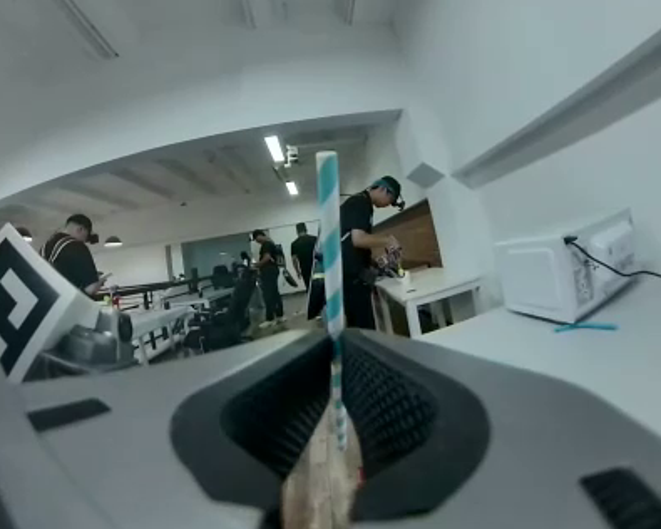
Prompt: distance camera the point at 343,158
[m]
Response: 4.44

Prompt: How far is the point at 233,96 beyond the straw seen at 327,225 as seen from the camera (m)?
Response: 1.55

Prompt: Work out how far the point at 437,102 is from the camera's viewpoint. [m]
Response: 1.52

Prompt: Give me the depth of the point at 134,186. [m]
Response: 4.43

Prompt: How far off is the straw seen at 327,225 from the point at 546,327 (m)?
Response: 0.82

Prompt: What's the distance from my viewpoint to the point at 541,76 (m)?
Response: 0.68

